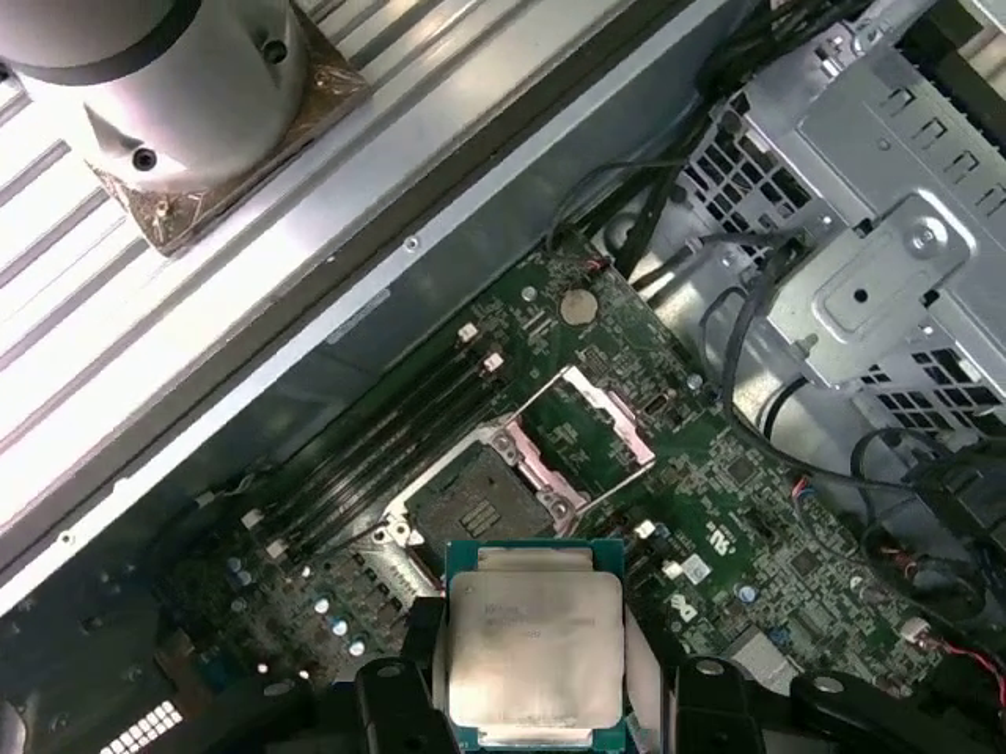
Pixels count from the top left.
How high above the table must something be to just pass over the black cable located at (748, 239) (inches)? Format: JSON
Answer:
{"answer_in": 2.5}
